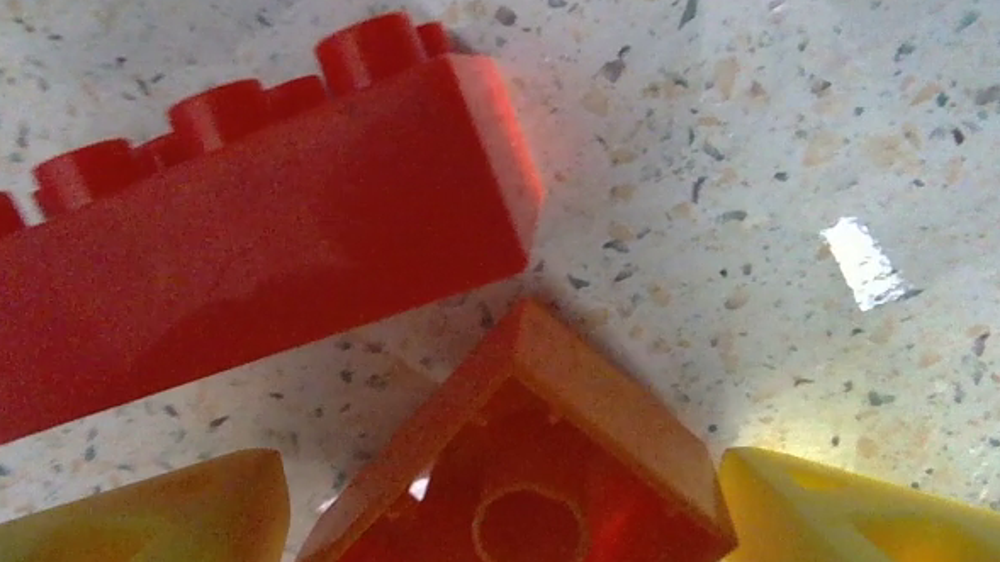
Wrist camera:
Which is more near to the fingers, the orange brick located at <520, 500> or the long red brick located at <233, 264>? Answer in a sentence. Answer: The orange brick is the closer one.
